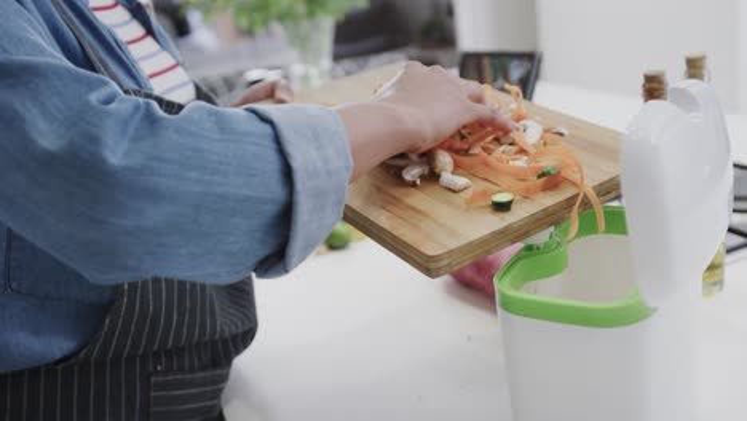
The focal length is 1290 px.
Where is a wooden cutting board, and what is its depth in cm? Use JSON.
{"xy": [446, 212], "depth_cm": 129.5}
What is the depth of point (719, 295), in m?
1.580
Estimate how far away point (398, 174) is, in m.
1.424
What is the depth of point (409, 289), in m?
1.770
